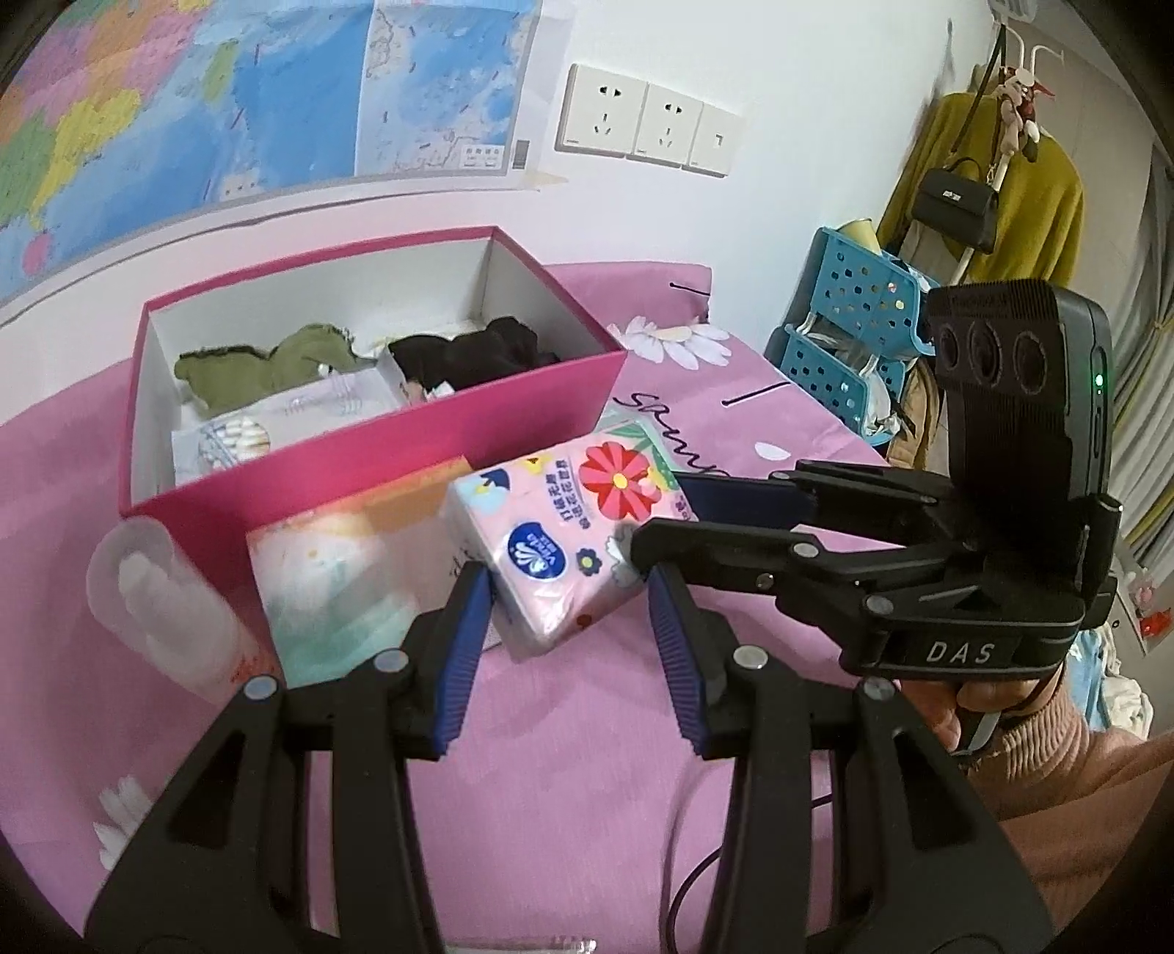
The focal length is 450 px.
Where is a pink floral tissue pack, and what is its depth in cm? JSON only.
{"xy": [566, 544], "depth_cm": 12.2}
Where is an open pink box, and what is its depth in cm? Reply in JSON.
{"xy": [382, 456], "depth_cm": 19.8}
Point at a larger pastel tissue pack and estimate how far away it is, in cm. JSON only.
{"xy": [323, 573], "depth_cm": 16.5}
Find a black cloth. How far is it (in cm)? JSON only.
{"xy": [470, 353], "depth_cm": 25.8}
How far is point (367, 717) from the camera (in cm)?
6.0
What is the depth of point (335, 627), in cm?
15.2
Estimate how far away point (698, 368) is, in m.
0.447
